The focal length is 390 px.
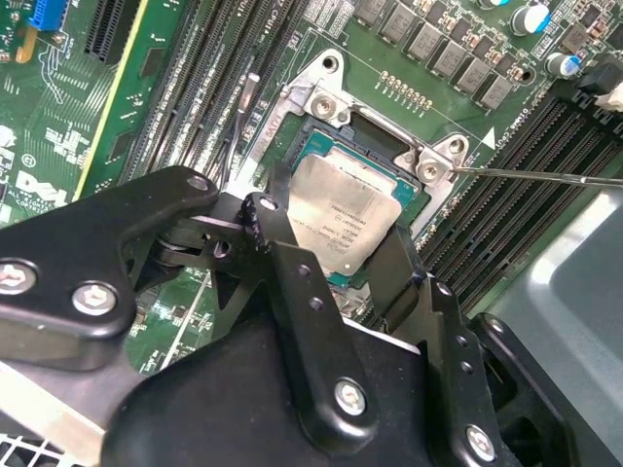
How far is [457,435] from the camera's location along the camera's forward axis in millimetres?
67

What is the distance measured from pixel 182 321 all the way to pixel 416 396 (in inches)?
5.25

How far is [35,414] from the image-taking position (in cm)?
5.7

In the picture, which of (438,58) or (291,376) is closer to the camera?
(291,376)

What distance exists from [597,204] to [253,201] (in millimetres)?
141

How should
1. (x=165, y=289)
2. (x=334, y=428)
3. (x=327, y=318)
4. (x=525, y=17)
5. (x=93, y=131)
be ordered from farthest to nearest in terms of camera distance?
(x=165, y=289), (x=93, y=131), (x=525, y=17), (x=327, y=318), (x=334, y=428)

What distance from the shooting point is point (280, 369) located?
0.070 m

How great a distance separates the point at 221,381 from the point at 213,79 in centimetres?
10.7

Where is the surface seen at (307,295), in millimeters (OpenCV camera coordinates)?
(-1, 14, 82)

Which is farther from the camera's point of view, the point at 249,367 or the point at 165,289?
the point at 165,289

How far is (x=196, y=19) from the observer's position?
4.93 inches

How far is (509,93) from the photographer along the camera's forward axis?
138 millimetres

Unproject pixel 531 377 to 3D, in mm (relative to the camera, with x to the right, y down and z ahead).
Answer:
(58, 38, 99)

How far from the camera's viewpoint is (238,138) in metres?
0.144

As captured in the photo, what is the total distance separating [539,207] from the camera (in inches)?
6.19

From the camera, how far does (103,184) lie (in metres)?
0.134

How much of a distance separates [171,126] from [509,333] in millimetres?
133

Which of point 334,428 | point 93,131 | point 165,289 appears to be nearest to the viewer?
point 334,428

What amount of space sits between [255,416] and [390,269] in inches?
3.59

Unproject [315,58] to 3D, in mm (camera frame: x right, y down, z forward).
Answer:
(2, -59, 132)

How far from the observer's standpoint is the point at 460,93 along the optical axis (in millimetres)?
138

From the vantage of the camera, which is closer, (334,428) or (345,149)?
(334,428)
